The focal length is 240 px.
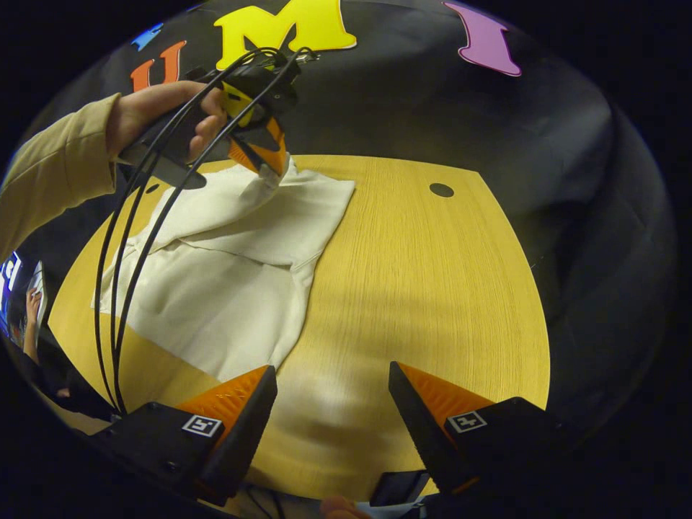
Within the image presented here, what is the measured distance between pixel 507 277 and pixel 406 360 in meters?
0.23

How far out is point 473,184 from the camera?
0.49 meters

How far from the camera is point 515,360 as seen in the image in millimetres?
218

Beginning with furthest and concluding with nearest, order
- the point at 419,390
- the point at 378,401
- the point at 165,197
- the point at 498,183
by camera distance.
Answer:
the point at 498,183
the point at 165,197
the point at 378,401
the point at 419,390

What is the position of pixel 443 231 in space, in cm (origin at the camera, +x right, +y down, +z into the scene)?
(17.0, -5.7, 37.4)

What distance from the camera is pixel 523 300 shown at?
278 millimetres

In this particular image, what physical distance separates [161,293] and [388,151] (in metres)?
0.62

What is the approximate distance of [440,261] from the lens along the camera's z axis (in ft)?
1.08

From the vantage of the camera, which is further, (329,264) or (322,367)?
(329,264)

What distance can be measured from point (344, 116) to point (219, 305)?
53.2 centimetres

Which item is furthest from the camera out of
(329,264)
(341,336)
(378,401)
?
(329,264)

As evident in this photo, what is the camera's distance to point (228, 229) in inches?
14.03

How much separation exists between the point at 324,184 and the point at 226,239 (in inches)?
8.86

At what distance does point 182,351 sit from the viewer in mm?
226

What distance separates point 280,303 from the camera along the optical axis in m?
0.28

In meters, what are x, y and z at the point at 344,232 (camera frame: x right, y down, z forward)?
(-0.001, -0.050, 0.373)

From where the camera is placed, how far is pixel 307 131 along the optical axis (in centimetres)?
51.0

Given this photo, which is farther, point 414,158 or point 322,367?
point 414,158

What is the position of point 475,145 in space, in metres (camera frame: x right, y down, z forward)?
(0.339, -0.335, 0.460)

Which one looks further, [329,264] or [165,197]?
[165,197]

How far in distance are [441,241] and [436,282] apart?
9.2 cm

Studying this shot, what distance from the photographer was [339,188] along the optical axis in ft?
1.43

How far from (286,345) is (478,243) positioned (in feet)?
1.15
